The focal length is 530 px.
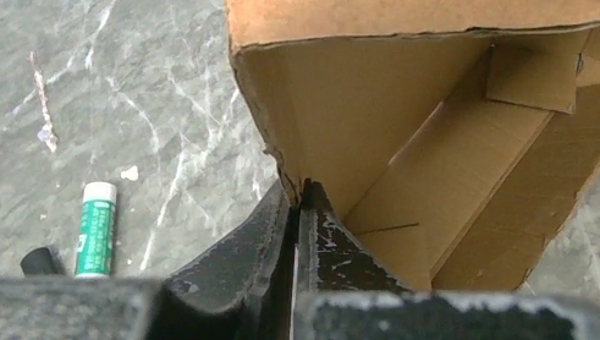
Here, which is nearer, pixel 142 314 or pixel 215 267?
pixel 142 314

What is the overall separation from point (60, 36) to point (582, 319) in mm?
473

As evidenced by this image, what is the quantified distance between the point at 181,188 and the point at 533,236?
218mm

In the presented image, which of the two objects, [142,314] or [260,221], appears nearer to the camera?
[142,314]

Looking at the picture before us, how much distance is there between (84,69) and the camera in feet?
1.363

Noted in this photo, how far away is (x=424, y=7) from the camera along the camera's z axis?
73 mm

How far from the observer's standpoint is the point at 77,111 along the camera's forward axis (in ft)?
1.304

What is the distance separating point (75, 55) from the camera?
0.423 metres

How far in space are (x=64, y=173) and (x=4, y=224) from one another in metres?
0.050

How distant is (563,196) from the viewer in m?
0.280

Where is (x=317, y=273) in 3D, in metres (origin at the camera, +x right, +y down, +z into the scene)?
(0.003, 0.016, 0.084)

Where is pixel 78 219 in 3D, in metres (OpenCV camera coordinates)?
(-0.146, 0.032, 0.358)

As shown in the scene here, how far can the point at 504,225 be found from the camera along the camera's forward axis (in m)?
0.280

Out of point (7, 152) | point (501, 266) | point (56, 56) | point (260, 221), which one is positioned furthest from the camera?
point (56, 56)

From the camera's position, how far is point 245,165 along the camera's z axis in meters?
0.355

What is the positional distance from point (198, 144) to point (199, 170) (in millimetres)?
20

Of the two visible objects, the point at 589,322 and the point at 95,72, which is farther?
the point at 95,72

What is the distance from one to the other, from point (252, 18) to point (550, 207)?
25.1 centimetres

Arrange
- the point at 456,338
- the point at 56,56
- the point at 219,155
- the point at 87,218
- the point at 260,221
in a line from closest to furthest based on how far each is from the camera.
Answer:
the point at 456,338 < the point at 260,221 < the point at 87,218 < the point at 219,155 < the point at 56,56

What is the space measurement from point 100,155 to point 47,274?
0.287 feet

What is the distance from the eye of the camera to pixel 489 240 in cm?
28.1

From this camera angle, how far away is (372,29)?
7.3 cm

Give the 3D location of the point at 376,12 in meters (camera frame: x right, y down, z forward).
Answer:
(0.011, -0.022, 0.074)
